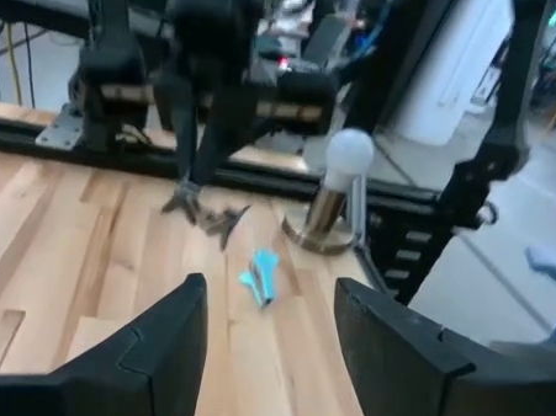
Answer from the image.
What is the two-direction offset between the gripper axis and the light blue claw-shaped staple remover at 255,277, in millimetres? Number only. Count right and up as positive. [10, -151]
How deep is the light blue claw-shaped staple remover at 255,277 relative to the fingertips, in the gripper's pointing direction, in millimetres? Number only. 299
